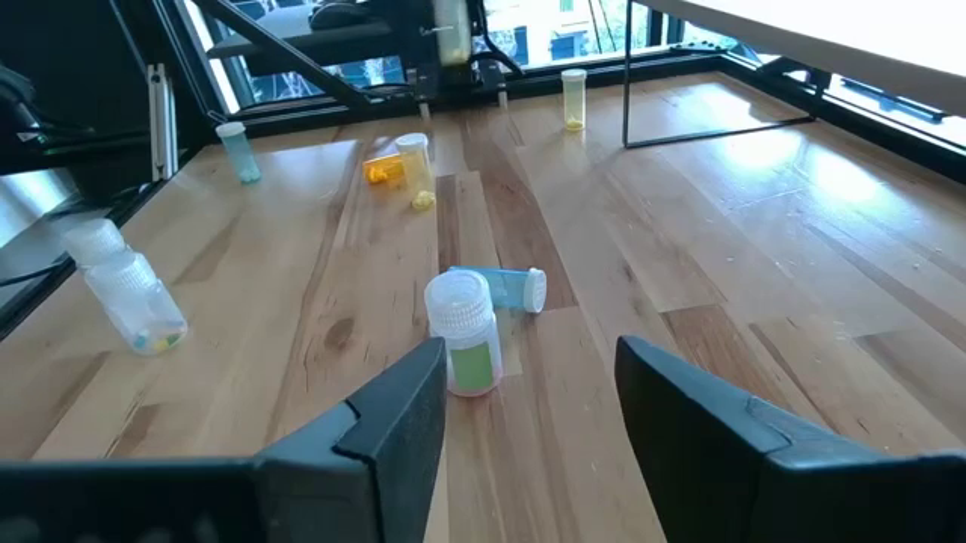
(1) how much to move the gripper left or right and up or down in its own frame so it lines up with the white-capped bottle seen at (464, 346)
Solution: left by 1.0in and down by 2.4in
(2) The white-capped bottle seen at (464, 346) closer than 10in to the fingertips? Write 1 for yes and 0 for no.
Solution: 1
